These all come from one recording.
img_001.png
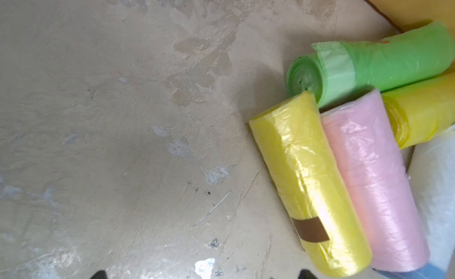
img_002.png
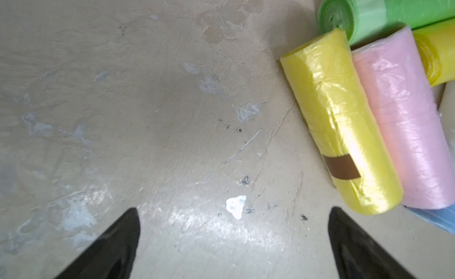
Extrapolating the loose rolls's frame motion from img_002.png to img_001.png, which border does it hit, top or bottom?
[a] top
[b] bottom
b
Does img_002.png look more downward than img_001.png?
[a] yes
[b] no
a
